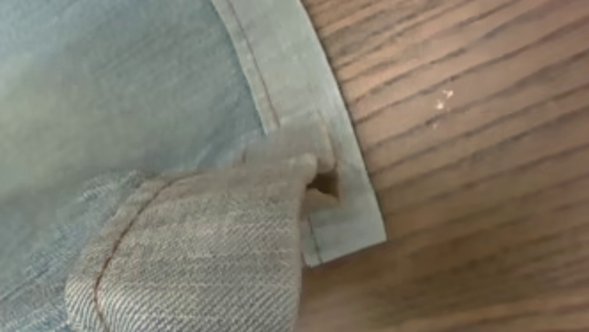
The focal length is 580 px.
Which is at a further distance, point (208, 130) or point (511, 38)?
point (208, 130)

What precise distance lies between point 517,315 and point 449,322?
2.4 centimetres

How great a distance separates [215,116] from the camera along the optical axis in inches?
9.98

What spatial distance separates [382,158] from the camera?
0.240 metres

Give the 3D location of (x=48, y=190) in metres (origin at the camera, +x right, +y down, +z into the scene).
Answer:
(-0.118, 0.012, 0.262)

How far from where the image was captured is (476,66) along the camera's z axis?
9.19 inches

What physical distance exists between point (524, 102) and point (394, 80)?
46mm

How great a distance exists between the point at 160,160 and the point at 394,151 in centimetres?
10.2

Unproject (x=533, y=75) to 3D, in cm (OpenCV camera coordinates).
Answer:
(8.5, -3.2, 23.0)

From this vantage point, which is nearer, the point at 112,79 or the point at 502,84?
the point at 502,84

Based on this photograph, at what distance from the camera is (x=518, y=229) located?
230 mm

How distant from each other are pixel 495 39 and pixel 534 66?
17mm

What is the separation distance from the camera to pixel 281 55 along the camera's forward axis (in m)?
0.248

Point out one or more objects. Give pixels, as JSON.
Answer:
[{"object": "cuffed hem", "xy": [197, 292]}]

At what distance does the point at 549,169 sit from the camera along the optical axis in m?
0.228

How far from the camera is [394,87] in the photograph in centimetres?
23.9

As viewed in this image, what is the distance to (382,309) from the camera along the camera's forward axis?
0.239 meters
